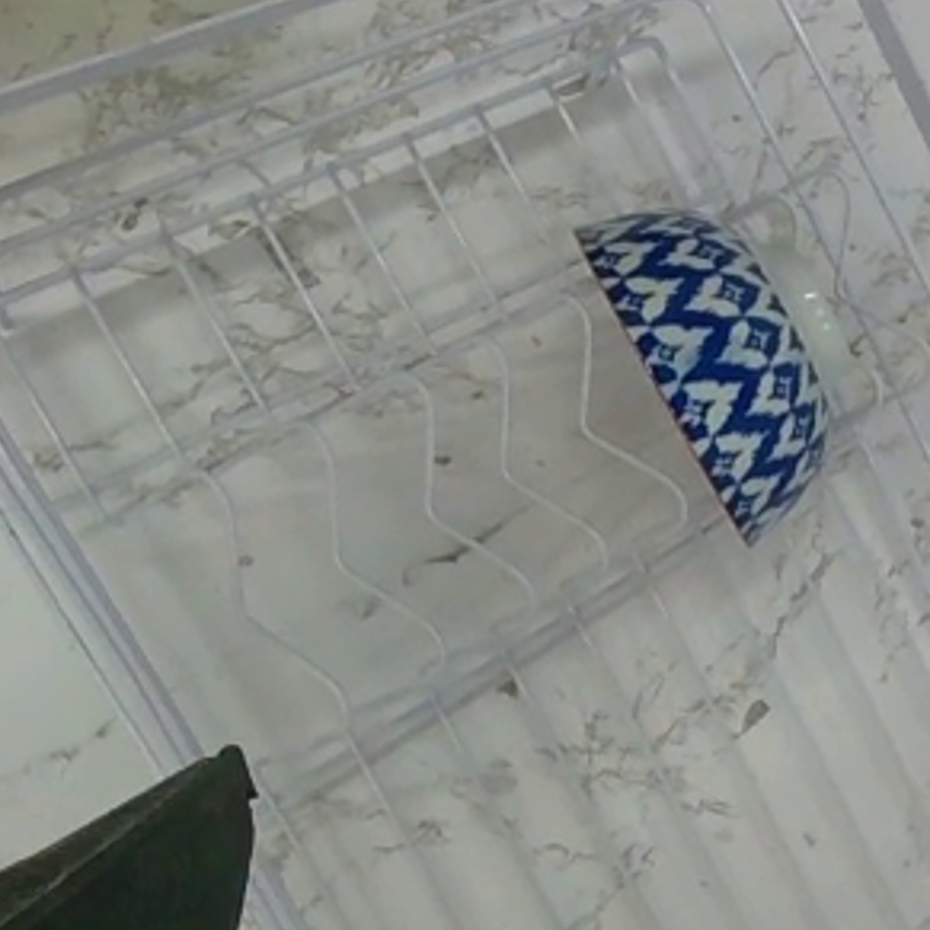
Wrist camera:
Once the photo is flipped left to right, which side of the frame holds the blue-white zigzag bowl @ (688, 289), right or left?
1: right
2: left
2
For someone facing the lens head-on, which arm, right or left, could reach the dish rack @ (241, 298) without crossing their body?
1: right
2: left
1
